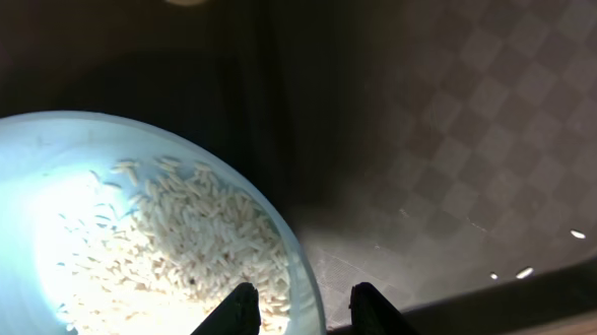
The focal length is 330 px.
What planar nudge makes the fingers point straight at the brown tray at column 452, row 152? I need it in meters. Right 0.058 m / up 0.028 m.
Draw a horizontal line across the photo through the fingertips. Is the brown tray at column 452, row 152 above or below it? Above.
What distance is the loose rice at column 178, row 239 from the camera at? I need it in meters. 0.117 m.
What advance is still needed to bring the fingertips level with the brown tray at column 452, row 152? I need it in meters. 0.046 m.
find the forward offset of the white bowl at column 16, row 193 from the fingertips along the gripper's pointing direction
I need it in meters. 0.025 m.
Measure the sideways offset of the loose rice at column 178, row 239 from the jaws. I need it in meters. Left 0.043 m.
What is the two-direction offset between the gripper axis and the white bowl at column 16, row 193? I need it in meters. Left 0.094 m / up 0.021 m.
